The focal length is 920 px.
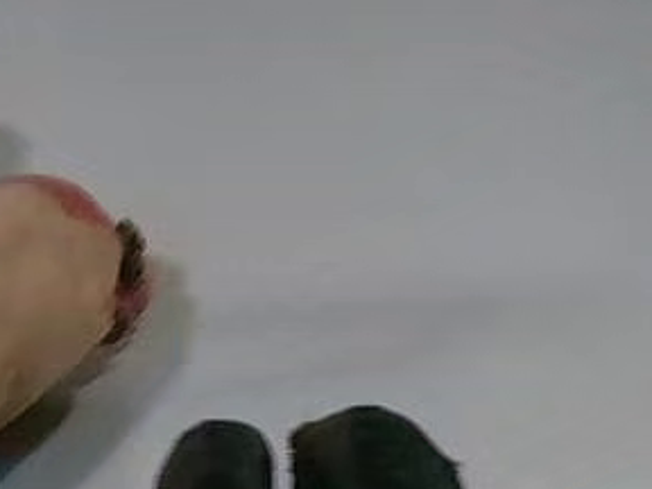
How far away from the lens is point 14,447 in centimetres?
21.0

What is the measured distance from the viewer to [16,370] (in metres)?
0.192

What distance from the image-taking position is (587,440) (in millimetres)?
222

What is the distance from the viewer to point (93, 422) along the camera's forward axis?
21.8 centimetres

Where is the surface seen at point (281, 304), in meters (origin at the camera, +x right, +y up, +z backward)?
(-0.013, -0.017, -0.254)

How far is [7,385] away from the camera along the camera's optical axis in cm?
19.0

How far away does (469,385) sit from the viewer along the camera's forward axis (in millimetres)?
233

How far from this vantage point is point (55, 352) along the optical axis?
201mm

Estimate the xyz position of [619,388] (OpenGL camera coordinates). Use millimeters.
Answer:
(73, -37, -236)

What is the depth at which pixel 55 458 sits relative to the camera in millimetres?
209

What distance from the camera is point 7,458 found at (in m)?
0.207
